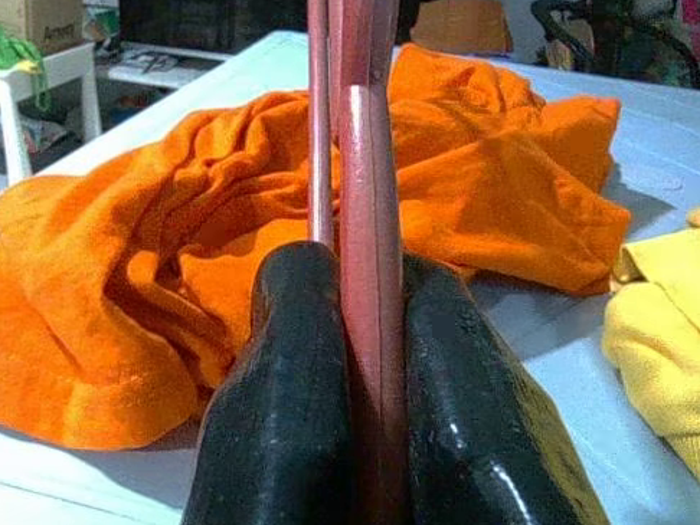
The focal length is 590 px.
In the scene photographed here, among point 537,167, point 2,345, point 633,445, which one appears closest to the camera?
point 2,345

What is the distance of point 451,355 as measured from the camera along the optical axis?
6.4cm

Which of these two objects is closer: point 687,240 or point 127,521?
point 127,521

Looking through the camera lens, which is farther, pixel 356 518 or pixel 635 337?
pixel 635 337

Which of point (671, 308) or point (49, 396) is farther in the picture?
point (671, 308)

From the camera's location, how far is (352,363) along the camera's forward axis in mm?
70

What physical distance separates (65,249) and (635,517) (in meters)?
0.19

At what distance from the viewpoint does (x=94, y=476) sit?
16.2cm

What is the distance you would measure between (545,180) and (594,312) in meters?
0.07

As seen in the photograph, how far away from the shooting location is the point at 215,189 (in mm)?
206

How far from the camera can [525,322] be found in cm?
26.5

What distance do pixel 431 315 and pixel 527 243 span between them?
7.73 inches

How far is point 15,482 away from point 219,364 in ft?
0.20

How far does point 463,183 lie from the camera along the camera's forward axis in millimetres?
249

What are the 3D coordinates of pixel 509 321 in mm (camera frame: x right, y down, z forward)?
(70, 26, 264)

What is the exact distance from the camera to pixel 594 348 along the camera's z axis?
257mm

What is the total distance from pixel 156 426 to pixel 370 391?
0.12 m

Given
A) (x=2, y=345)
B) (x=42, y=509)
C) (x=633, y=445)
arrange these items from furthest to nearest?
(x=633, y=445)
(x=2, y=345)
(x=42, y=509)

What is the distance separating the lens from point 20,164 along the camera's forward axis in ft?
5.46

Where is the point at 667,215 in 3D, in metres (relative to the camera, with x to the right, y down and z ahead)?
(0.212, -0.032, 0.403)

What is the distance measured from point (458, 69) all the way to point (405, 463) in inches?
12.58

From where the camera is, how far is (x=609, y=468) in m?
0.20

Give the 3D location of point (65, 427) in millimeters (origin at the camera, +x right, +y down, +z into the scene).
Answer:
(-83, 48, 168)
